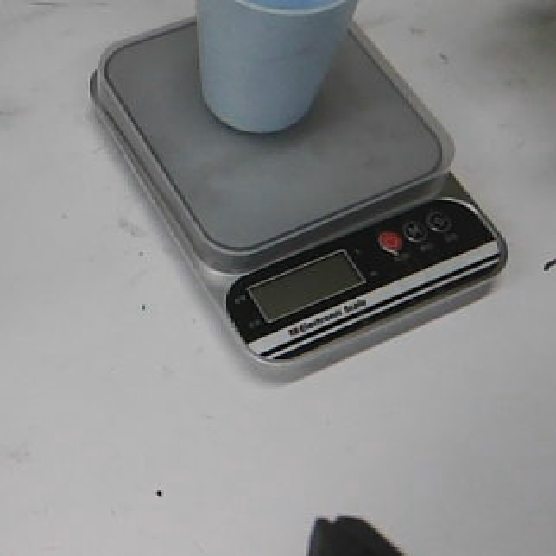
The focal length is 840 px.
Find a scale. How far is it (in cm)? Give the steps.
Position in the image: (328, 233)
Endpoints: (178, 242), (415, 97)
Span in the image = √((415 - 178)² + (242 - 97)²) = 278 px
True span ≈ 14.7 cm
Distance from the camera = focal length · true span / span in the image = 840 · 14.7 / 278 = 44.4 cm
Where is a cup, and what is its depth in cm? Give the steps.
Position in the image: (266, 50)
Endpoints: (201, 66), (328, 66)
Span in the image = 328 - 201 = 127 px
True span ≈ 5.9 cm
Distance from the camera = focal length · true span / span in the image = 840 · 5.9 / 127 = 39.0 cm
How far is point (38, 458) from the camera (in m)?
0.38
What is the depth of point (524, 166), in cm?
46.7
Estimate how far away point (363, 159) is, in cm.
41.7
